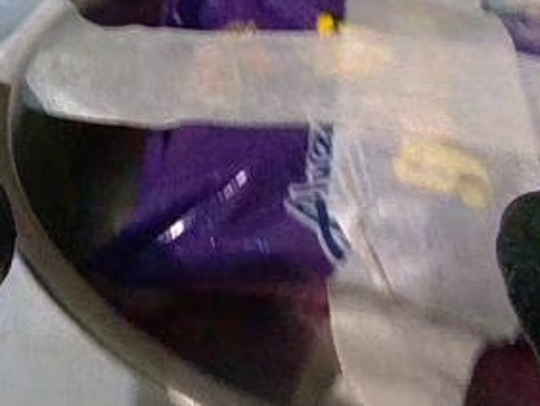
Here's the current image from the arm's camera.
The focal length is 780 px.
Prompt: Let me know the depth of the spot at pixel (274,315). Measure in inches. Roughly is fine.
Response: about 6 in

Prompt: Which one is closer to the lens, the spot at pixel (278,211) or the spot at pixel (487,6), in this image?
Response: the spot at pixel (278,211)

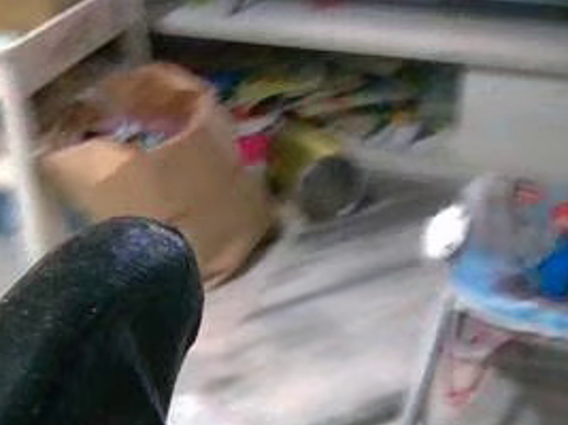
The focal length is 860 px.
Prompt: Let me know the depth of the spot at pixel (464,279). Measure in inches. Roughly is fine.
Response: about 35 in

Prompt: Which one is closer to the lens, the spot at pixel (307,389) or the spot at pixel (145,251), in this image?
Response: the spot at pixel (145,251)

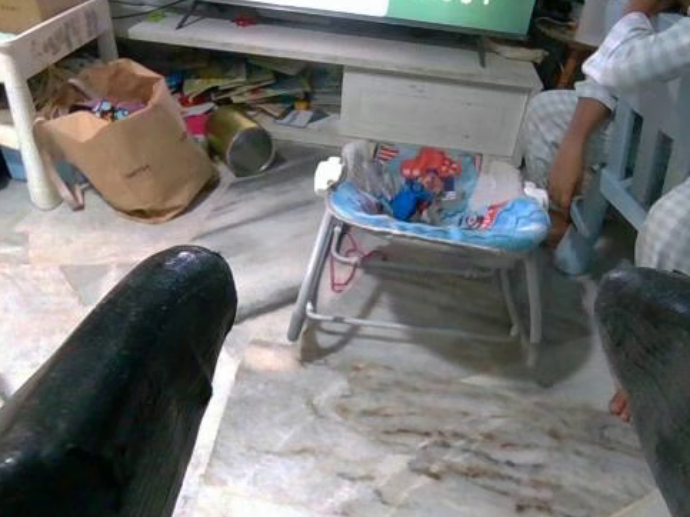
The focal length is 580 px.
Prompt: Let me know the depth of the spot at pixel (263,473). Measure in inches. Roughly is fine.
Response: about 36 in

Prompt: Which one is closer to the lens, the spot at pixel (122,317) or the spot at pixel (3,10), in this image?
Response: the spot at pixel (122,317)

